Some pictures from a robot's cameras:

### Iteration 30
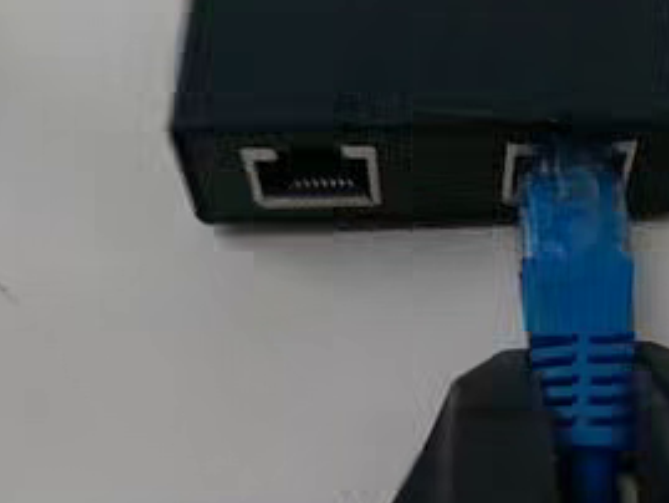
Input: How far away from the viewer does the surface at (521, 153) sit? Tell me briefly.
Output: Close to 109 millimeters.

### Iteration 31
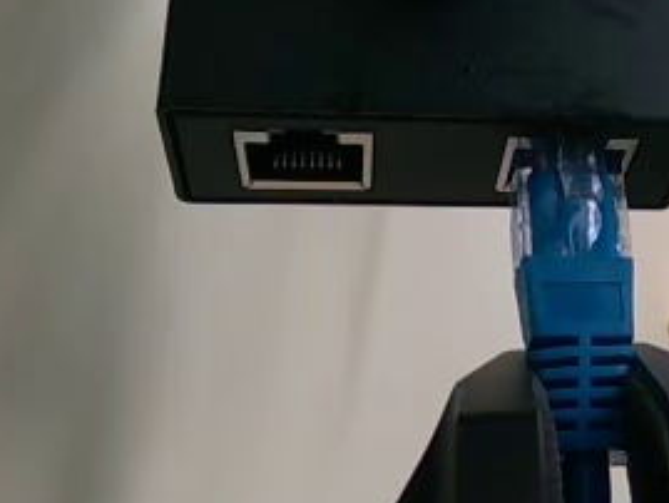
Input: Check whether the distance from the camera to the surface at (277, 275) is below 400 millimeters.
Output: yep
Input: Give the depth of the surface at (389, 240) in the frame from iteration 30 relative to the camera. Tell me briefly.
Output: Maybe 122 millimeters.
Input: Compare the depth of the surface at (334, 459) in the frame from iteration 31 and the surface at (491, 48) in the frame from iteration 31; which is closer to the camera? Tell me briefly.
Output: Going with the surface at (491, 48) in the frame from iteration 31.
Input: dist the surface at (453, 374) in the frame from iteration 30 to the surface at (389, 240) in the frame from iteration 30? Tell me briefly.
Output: About 20 millimeters.
